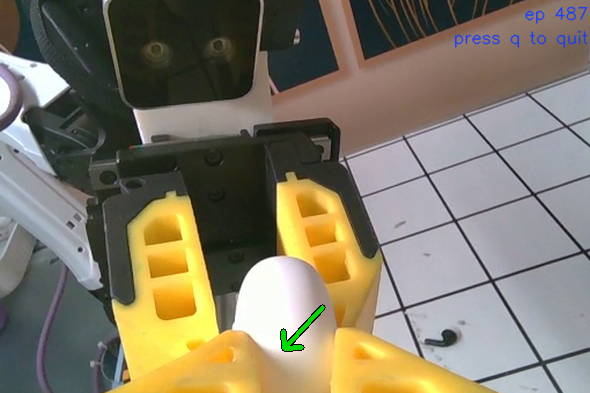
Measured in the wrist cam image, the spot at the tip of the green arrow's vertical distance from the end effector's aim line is 0.8 centimetres up.
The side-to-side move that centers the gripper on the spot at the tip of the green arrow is 0.2 centimetres left.
